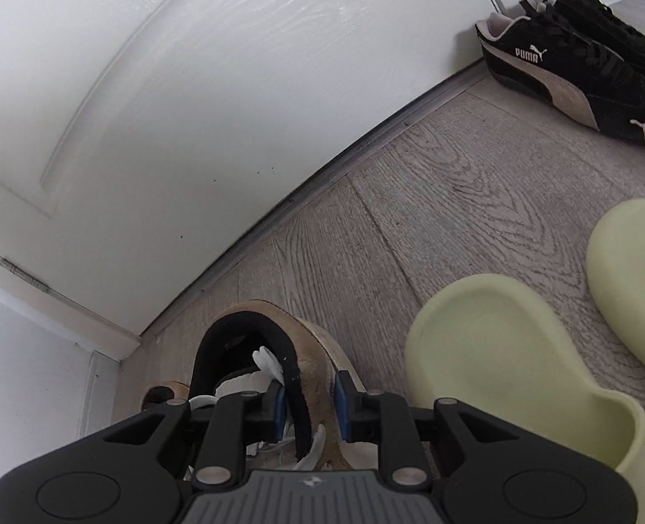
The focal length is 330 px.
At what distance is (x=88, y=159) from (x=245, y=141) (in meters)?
0.20

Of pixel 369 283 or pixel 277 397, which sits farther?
pixel 369 283

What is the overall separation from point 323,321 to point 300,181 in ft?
0.66

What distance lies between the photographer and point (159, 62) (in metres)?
0.28

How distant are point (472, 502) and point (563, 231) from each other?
20.8 centimetres

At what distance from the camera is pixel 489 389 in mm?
158

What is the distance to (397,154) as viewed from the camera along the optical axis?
35.2cm

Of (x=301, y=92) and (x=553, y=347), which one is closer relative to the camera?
(x=553, y=347)

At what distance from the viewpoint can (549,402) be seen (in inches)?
5.16

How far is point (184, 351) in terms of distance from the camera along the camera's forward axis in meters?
0.42

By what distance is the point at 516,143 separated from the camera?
250mm

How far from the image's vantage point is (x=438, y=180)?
28.9cm

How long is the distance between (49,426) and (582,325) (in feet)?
2.31

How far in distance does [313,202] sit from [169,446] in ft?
1.20

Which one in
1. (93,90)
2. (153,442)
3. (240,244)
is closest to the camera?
(153,442)

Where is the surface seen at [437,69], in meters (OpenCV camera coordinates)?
(0.140, -0.239, 0.339)

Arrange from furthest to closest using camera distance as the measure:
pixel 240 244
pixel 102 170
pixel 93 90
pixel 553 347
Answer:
pixel 240 244 → pixel 102 170 → pixel 93 90 → pixel 553 347

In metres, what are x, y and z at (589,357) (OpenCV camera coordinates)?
(0.148, 0.048, 0.133)

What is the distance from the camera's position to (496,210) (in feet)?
0.76

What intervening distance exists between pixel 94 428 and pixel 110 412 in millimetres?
51

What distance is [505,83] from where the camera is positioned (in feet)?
0.99

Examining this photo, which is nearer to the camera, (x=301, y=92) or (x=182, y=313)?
(x=301, y=92)

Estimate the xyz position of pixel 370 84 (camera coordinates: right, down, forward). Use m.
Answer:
(0.056, -0.208, 0.344)
